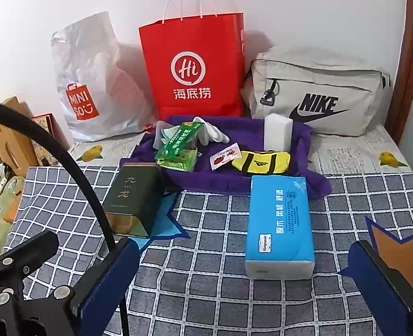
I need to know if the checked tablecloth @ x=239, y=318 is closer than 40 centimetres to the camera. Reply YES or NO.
YES
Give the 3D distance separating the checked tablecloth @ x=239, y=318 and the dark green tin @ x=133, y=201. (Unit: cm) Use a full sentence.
The vector from the checked tablecloth @ x=239, y=318 to the dark green tin @ x=133, y=201 has a length of 22.9 centimetres.
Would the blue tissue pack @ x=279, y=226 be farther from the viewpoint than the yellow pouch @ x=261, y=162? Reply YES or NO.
NO
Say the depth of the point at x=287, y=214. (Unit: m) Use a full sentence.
The distance from the camera to the point at x=287, y=214 is 0.314 metres.
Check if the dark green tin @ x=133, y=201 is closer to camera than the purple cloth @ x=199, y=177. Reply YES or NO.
YES
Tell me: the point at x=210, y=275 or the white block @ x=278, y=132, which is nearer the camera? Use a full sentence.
Comparing the point at x=210, y=275 and the white block @ x=278, y=132, the smaller distance from the camera belongs to the point at x=210, y=275.
